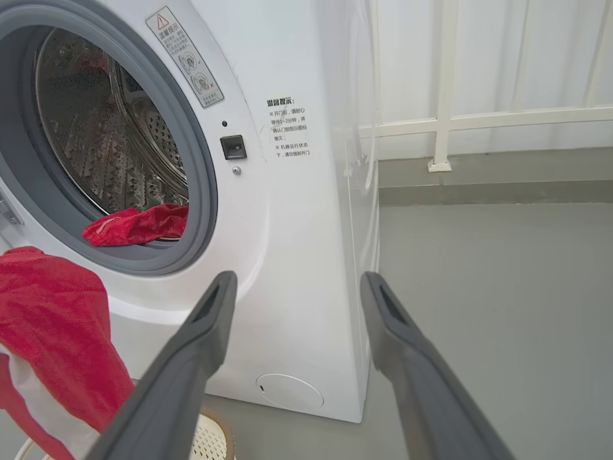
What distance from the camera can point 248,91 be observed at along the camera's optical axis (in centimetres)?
23.6

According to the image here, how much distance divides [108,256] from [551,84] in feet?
3.88

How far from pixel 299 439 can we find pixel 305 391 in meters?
0.10

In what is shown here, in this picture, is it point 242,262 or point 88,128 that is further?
point 88,128

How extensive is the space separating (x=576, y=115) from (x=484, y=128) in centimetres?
23.6

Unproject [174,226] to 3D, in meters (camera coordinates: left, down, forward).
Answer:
(0.215, -0.005, 0.488)

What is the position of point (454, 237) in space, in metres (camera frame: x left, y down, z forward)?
(-0.393, 0.020, 0.845)

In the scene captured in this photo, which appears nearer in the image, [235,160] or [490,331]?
[235,160]

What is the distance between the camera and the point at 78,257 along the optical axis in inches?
17.41

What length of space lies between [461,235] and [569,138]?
539 mm

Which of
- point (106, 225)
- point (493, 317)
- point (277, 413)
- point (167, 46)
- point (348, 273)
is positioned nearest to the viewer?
point (167, 46)

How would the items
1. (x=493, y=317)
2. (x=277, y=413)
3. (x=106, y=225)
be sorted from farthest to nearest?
(x=493, y=317) > (x=277, y=413) > (x=106, y=225)

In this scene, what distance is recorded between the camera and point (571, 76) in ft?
2.87

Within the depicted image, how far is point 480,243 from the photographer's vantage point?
0.81 metres

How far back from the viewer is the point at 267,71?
226mm

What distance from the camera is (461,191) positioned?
0.95m

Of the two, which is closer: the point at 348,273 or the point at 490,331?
the point at 348,273

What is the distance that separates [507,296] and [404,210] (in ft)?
1.34

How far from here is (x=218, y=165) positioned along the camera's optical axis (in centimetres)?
30.1

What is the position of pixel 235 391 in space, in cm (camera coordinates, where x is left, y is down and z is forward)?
(11.8, 26.8, 50.1)

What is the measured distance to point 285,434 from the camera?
488mm

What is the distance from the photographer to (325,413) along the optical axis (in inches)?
18.34

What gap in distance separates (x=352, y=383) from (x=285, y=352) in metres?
0.10
